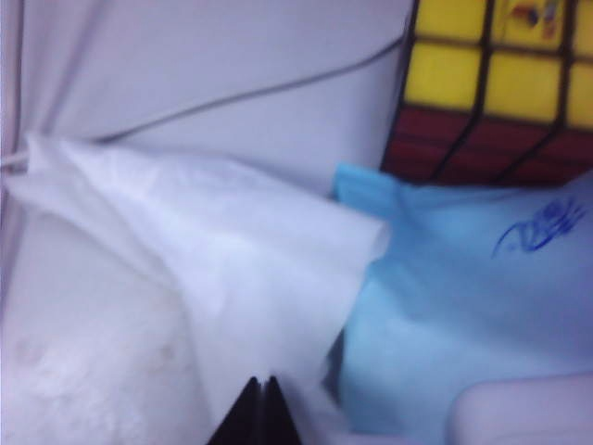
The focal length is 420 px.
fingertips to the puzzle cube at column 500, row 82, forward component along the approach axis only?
4.4 cm
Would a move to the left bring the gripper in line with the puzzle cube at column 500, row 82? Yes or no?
no
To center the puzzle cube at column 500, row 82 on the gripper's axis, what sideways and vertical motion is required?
right 5.6 cm and up 5.7 cm
